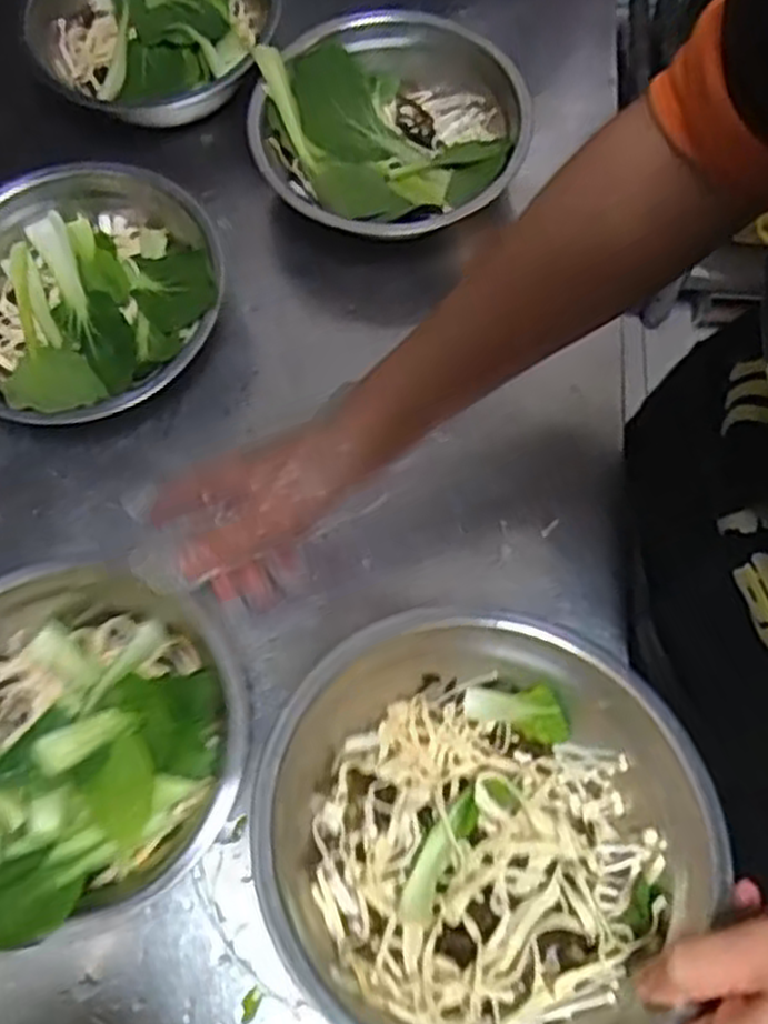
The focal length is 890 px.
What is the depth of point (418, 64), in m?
0.60
